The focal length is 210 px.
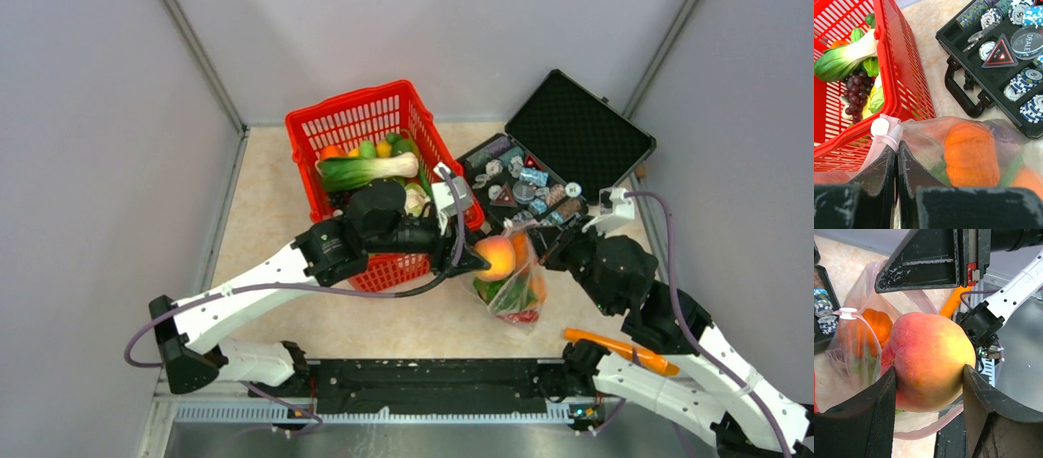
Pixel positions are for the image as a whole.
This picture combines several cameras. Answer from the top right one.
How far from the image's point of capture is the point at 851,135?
267 millimetres

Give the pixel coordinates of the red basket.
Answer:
(900, 81)

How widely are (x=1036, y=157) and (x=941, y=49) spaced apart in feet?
1.135

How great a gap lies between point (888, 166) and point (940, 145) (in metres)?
0.125

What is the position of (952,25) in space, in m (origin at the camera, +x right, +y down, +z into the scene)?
(0.055, -0.213, 0.504)

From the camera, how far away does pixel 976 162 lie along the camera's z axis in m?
0.218

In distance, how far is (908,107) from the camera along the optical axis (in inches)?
12.20

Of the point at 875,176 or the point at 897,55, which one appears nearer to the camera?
the point at 875,176

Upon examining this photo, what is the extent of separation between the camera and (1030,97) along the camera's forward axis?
366 millimetres

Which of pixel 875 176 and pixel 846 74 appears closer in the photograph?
pixel 875 176

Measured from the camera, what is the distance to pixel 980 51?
1.443 ft

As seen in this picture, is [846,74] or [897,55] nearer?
[897,55]

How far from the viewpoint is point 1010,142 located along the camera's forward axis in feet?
1.195

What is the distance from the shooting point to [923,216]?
0.032 meters

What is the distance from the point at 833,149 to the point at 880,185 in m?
0.239

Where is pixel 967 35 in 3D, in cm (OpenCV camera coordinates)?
(8.6, -18.0, 48.2)

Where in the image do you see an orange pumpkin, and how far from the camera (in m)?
(970, 155), 0.219 m

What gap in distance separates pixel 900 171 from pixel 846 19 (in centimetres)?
60.7

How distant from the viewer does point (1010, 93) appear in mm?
397
